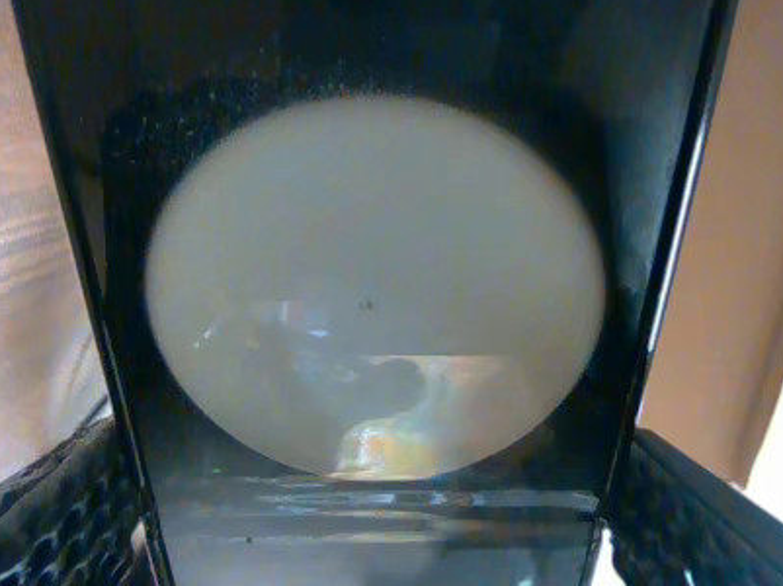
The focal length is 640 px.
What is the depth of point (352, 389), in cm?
8.3
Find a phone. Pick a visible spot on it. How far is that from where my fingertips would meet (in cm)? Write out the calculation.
Where the fingertips would meet: pixel (379, 460), depth ≈ 9.5 cm
Phone: pixel (373, 79), depth ≈ 6.8 cm
Forward = object depth - fingertip depth = 6.8 - 9.5 = -2.7 cm
Right of the fingertips ≈ 0.0 cm
Down from the fingertips ≈ -5.0 cm
Total distance = √(forward² + right² + down²) = √((-2.7)² + 0.0² + (-5.0)²) = 5.7 cm
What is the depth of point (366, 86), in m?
0.068
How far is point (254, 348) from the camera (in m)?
0.080
